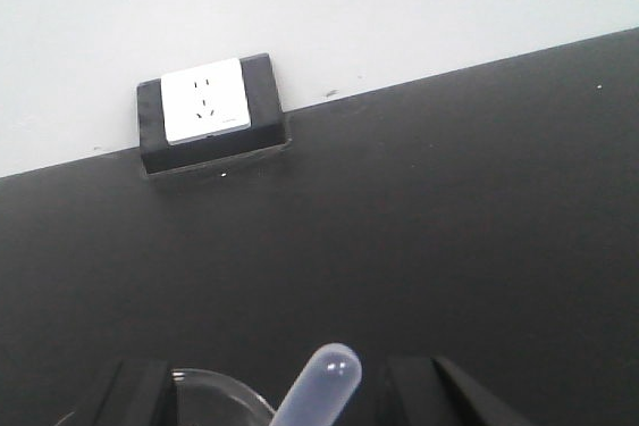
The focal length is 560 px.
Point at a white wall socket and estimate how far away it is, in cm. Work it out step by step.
Location: (203, 97)
Edges: (163, 110), (244, 92)
Size in pixels = sqrt((244 - 163)^2 + (110 - 92)^2) = 83 px
Actual size: about 8.7 cm
Distance = focal length * actual size / size in pixels = 560 * 8.7 / 83 = 58.7 cm
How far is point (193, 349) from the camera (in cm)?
34.4
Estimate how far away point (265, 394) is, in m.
0.30
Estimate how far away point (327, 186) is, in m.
0.48
